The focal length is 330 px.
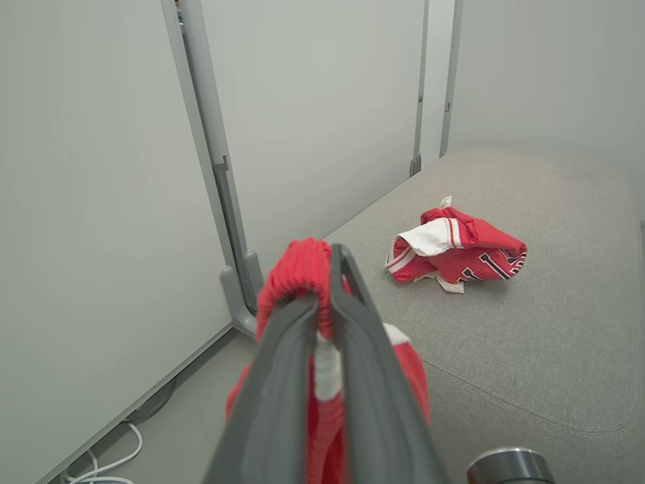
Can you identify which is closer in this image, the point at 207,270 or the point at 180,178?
the point at 180,178

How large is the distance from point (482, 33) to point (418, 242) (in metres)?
1.072

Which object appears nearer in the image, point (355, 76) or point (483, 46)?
point (355, 76)

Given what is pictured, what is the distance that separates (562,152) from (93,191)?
1.292m

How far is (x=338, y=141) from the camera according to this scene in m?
1.013

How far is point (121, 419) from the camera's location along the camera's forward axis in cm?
67.8

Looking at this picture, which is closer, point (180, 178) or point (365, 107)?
point (180, 178)

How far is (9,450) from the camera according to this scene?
51.9 cm

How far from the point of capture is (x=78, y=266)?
1.781 ft

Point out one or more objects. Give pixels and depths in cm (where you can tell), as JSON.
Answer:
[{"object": "red fabric", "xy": [298, 268]}, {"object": "grey seat", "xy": [541, 323], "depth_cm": 41.7}]

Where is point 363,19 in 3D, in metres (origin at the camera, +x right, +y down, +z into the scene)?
(0.123, -0.658, 0.933)

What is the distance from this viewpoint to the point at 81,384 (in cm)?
59.3

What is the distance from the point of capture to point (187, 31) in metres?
0.583

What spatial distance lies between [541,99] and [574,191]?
1.790 feet

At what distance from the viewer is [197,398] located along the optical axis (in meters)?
0.778

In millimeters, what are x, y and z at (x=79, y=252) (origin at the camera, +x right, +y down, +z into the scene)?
(-397, 17, 539)

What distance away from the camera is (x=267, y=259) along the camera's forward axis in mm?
914

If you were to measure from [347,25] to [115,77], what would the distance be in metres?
0.645
